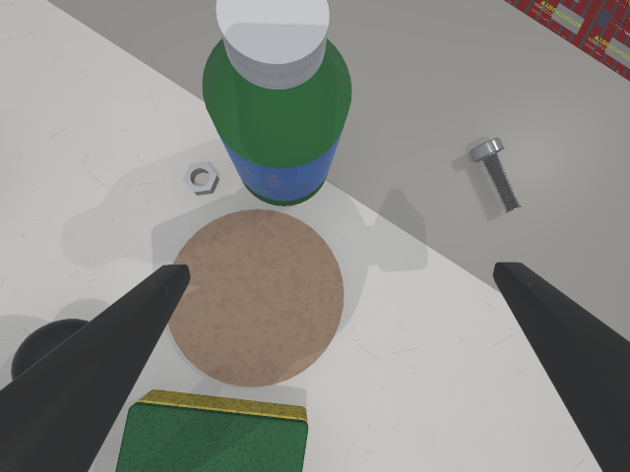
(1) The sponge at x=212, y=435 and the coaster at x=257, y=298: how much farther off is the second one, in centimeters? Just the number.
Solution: 3.2
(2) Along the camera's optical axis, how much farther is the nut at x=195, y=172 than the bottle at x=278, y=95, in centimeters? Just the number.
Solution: 10.0
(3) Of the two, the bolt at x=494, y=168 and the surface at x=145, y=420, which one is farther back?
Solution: bolt at x=494, y=168
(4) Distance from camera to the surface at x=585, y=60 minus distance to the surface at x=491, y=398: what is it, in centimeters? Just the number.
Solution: 3.2
